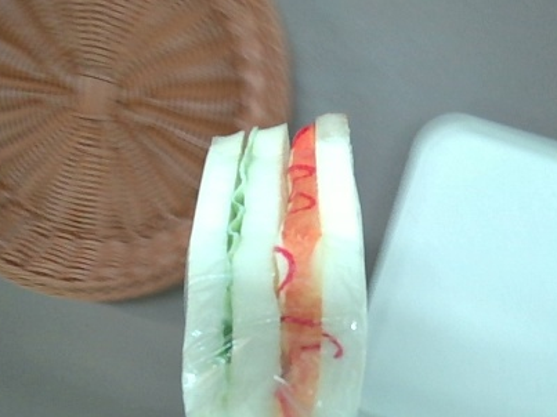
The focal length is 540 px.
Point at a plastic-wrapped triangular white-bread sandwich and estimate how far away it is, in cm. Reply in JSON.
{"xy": [275, 285], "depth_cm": 13.5}
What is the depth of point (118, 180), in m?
0.412
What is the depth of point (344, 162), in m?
0.152
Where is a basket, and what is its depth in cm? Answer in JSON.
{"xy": [64, 73], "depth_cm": 40.0}
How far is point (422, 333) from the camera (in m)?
0.435
